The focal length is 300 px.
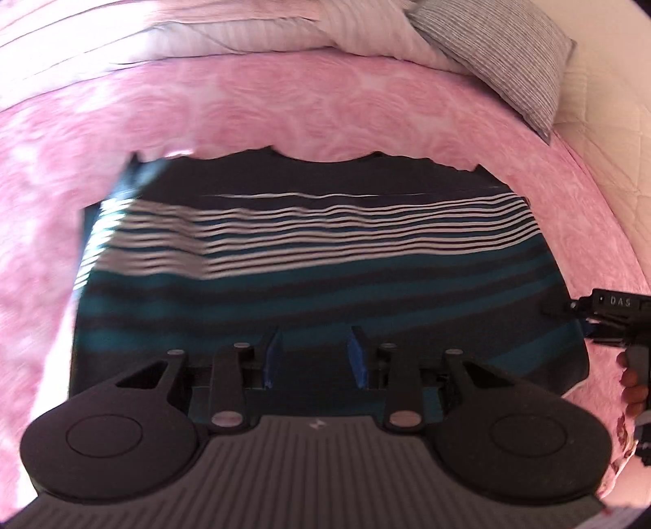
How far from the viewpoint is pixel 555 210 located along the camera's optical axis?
38.9 cm

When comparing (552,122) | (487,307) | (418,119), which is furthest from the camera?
(552,122)

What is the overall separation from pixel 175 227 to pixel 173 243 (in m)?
0.015

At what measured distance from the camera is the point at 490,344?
23.5 centimetres

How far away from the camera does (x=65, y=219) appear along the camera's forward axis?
0.230 m

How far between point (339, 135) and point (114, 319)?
1.020 ft

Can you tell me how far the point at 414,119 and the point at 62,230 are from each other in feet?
1.548

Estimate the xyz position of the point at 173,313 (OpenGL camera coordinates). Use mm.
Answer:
(-102, -38, -193)

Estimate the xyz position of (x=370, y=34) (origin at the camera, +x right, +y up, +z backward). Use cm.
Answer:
(8.8, 40.1, -43.3)

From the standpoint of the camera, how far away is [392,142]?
0.366m

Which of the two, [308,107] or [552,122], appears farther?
[552,122]

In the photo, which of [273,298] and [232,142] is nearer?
[273,298]

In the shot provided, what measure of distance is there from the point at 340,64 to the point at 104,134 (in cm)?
39.1

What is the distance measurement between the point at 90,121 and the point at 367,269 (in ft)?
1.348

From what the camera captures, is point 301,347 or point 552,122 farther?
point 552,122

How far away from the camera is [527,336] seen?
0.805ft

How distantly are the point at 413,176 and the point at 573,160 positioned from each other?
22.49 inches

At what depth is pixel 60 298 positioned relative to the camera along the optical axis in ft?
0.617

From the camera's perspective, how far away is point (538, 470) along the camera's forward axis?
36 millimetres

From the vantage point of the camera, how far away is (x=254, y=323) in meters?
0.206

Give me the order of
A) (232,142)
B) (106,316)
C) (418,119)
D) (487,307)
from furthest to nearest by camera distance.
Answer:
(418,119)
(232,142)
(487,307)
(106,316)

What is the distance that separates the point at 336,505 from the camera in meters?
0.038

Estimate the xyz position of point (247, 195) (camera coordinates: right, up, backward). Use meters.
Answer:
(-0.065, 0.055, -0.259)
